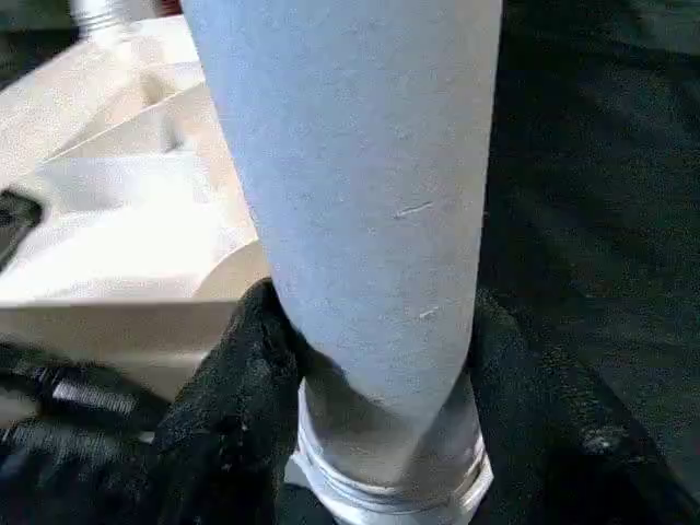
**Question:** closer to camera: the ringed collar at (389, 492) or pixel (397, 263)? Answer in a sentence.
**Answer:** Between the ringed collar at (389, 492) and pixel (397, 263), the one that comes first in depth is pixel (397, 263).

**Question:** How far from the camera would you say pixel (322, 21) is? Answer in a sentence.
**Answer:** The distance from the camera to pixel (322, 21) is 2.0 in.

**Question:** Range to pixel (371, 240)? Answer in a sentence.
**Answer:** The camera is separated from pixel (371, 240) by 2.6 in.

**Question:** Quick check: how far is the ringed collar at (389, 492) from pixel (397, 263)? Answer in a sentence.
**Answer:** The estimated distance from pixel (397, 263) to the ringed collar at (389, 492) is 2.7 in.

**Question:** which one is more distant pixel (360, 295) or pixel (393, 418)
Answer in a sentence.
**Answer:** Of pixel (360, 295) and pixel (393, 418), the one farther from the camera is pixel (393, 418).

